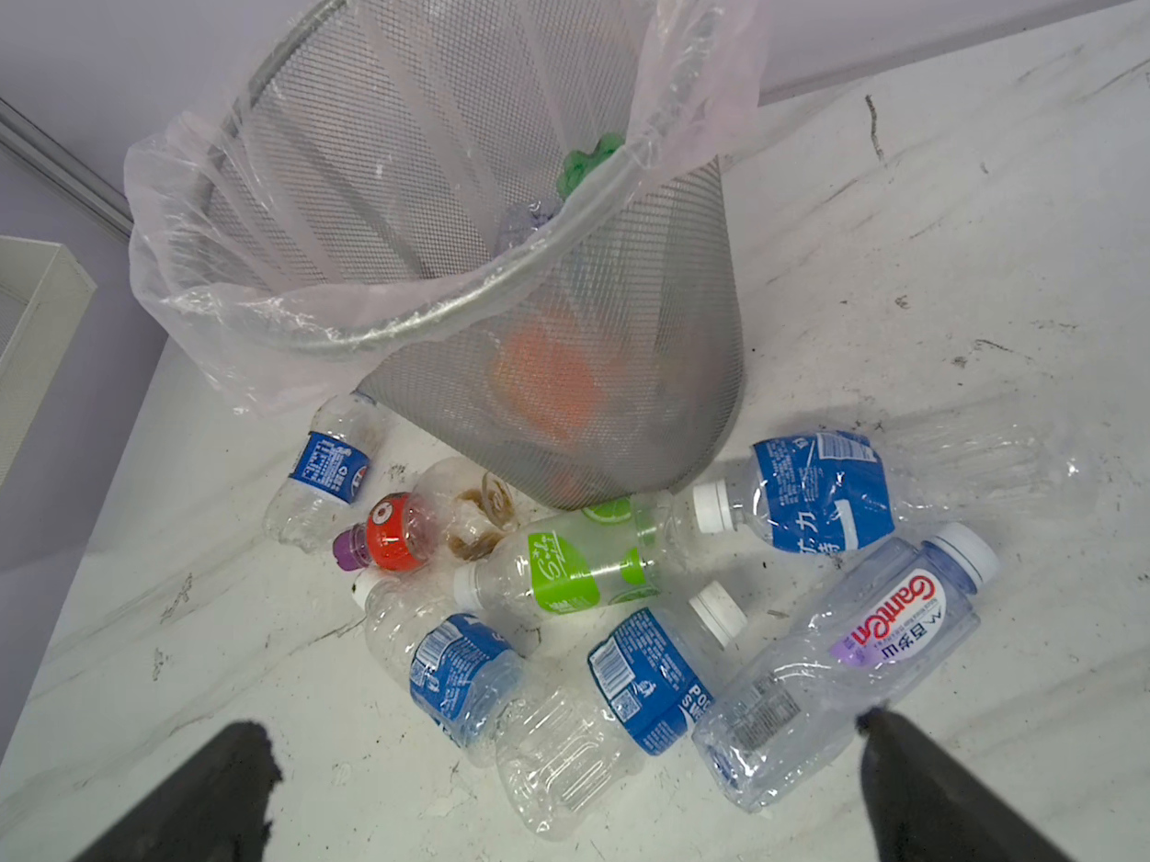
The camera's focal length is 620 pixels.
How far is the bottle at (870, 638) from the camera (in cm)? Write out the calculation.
Actual size ≈ 18.3 cm
Opposite edges: (716, 777), (981, 538)
Size in pixels = √((981 - 716)² + (777 - 538)²) = 357 px
Distance from the camera = focal length · actual size / size in pixels = 620 · 18.3 / 357 = 31.8 cm
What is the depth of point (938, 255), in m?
0.45
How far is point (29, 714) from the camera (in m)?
0.61
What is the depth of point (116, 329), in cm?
77.8
